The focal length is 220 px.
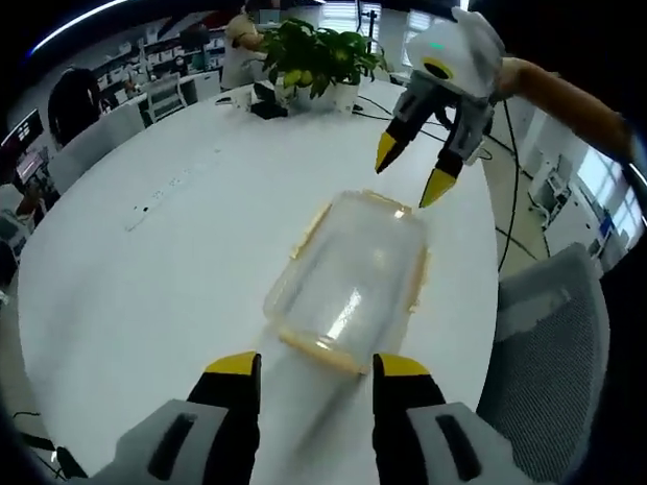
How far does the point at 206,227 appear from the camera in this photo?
28.9cm

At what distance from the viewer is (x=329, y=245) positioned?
28.8 centimetres

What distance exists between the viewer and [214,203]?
1.056 ft

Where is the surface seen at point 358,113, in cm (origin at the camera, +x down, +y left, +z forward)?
(-44.2, -12.0, 65.5)

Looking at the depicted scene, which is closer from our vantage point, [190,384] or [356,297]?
[190,384]

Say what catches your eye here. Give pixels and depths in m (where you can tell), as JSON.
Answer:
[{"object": "round white table", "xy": [165, 266], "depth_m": 0.242}, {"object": "potted plant", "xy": [316, 57]}, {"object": "clear plastic food container", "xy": [351, 289]}, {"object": "grey mesh chair", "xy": [551, 349]}]

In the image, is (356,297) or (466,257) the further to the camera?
(466,257)

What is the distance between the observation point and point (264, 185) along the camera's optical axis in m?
0.358

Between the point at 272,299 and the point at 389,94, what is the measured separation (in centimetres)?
125.0

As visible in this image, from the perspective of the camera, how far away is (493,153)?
3056mm

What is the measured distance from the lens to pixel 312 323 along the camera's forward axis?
0.220m

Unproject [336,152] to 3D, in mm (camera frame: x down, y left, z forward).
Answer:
(-193, -29, 449)

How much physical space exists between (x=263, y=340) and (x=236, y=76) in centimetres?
151.6

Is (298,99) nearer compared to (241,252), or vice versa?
(241,252)

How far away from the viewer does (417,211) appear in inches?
13.87

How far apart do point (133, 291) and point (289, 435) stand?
263mm

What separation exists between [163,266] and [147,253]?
0.046 metres

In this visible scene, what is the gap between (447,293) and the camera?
0.841ft
